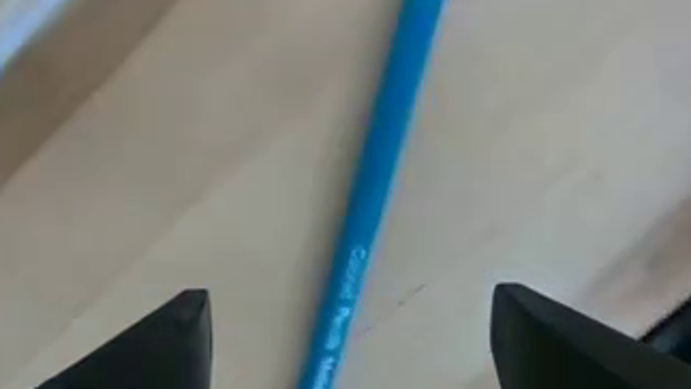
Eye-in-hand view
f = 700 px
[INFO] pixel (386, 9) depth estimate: 131mm
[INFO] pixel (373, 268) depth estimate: 149mm
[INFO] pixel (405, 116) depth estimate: 136mm
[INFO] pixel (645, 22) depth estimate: 143mm
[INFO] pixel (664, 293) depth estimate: 167mm
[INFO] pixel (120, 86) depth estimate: 125mm
